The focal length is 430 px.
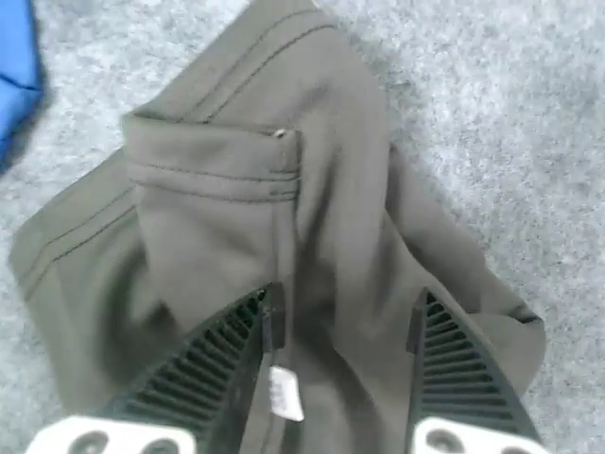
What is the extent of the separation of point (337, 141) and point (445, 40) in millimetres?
65

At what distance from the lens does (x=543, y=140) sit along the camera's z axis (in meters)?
0.16

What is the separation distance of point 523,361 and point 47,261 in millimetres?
172

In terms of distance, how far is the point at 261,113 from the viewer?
0.414 feet

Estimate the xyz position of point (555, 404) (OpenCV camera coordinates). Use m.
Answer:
(0.106, 0.077, 0.185)

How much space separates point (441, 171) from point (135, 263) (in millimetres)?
116

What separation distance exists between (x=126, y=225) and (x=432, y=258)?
0.11 meters

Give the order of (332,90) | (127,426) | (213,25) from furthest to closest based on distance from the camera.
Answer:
(213,25)
(332,90)
(127,426)

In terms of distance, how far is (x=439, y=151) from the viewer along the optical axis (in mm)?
164

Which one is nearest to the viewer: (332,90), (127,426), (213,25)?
(127,426)

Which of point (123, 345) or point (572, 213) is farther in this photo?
point (572, 213)

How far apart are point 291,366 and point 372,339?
30mm

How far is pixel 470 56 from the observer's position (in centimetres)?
15.8

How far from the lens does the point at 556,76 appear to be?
0.525 feet

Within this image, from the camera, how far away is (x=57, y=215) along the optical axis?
0.495 feet

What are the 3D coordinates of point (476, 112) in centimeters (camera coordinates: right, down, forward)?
(6.2, -4.4, 16.1)

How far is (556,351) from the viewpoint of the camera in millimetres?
180

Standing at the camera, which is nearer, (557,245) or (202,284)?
(202,284)

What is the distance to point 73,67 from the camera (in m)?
0.15

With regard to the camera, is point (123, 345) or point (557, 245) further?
point (557, 245)

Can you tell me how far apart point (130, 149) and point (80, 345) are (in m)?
0.07

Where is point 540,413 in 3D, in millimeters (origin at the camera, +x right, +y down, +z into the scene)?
(99, 81, 186)

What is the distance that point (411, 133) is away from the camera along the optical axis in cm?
16.2
